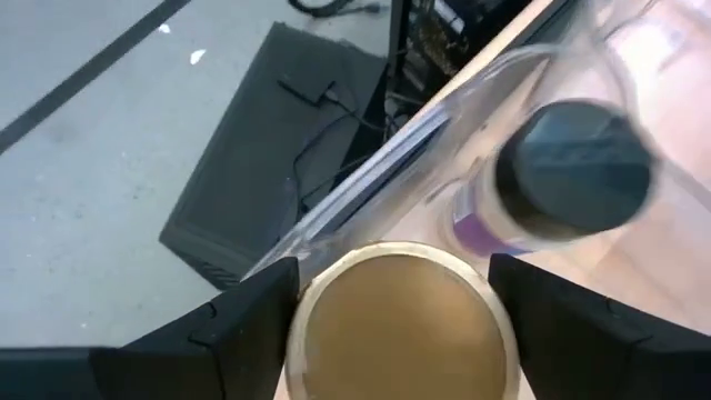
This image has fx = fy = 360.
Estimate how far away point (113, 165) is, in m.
1.154
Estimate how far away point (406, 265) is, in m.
0.090
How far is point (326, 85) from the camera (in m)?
0.663
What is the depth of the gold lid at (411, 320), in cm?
8.8
